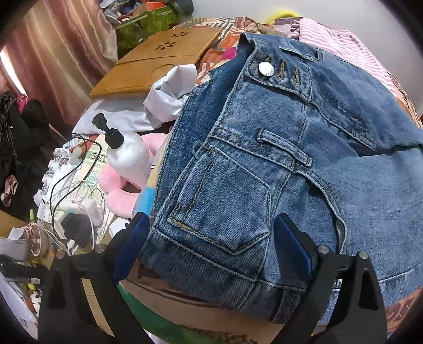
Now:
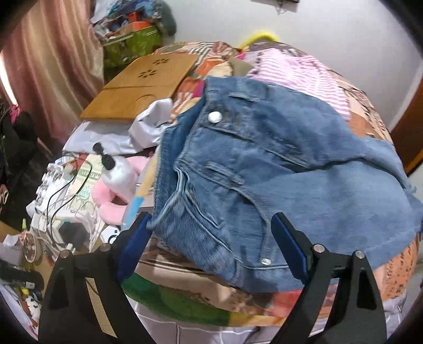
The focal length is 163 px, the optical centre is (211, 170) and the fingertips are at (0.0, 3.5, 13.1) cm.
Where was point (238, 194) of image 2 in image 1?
[305, 181]
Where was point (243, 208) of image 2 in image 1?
[309, 201]
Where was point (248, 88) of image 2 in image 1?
[295, 48]
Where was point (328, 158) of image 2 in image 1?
[394, 140]
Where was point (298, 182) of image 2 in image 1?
[368, 167]
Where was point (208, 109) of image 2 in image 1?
[257, 58]
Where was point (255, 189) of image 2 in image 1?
[325, 174]
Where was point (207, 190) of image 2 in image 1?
[258, 175]
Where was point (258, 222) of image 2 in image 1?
[329, 222]
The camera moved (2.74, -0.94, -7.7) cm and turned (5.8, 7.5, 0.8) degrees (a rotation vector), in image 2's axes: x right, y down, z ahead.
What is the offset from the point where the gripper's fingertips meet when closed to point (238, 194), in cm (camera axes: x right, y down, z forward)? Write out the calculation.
Same point in image 1: (305, 181)
Lens distortion: too large to triangulate
Estimated depth ≈ 19.8 cm
Right of the camera = (x − centre x) × depth ÷ focal length = (238 − 211) × 19.8 ÷ 163 = 3.3 cm
Down from the camera = (y − centre y) × depth ÷ focal length = (194 − 170) × 19.8 ÷ 163 = 2.9 cm
From the fingertips = (right, down, depth) − fingertips = (3.3, 2.9, 19.8) − (0.0, 3.5, 13.1) = (3.3, -0.6, 6.7) cm
Would the fingertips close on that exact spot? no
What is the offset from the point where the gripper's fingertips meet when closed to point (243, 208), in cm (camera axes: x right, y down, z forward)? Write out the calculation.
Same point in image 1: (309, 201)
Lens distortion: too large to triangulate
Estimated depth ≈ 19.5 cm
Right of the camera = (x − centre x) × depth ÷ focal length = (243 − 211) × 19.5 ÷ 163 = 3.8 cm
Down from the camera = (y − centre y) × depth ÷ focal length = (208 − 170) × 19.5 ÷ 163 = 4.5 cm
From the fingertips = (right, down, depth) − fingertips = (3.8, 4.5, 19.5) − (0.0, 3.5, 13.1) = (3.8, 1.0, 6.4) cm
Would the fingertips close on that exact spot? no
